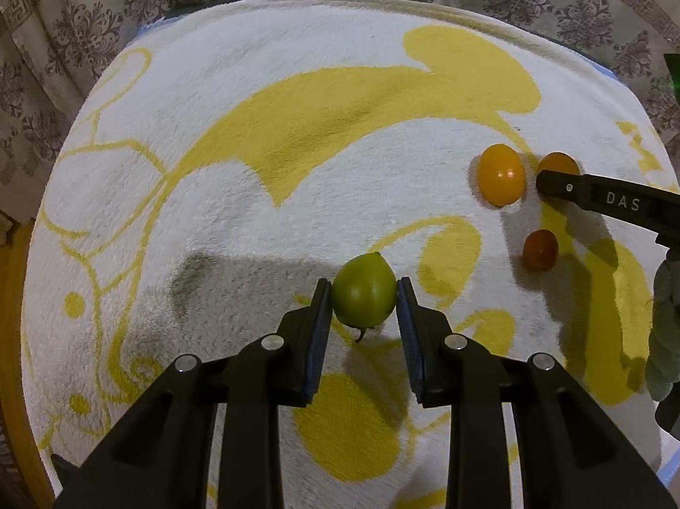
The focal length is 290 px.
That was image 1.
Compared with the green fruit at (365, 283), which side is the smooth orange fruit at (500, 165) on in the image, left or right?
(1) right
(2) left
1

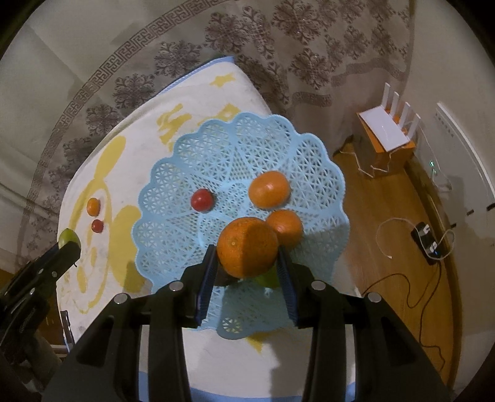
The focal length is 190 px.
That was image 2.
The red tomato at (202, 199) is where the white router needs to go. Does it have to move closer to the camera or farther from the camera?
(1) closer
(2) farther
1

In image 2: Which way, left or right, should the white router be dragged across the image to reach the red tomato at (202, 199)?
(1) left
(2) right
1

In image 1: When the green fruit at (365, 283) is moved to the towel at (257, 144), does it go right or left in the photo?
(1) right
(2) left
2

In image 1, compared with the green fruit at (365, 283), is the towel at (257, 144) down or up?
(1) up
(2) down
1

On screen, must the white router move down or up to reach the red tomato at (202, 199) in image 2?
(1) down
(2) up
1

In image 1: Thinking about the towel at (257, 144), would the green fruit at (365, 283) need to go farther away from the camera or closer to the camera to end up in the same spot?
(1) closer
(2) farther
2

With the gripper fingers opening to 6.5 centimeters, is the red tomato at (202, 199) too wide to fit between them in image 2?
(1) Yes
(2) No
2

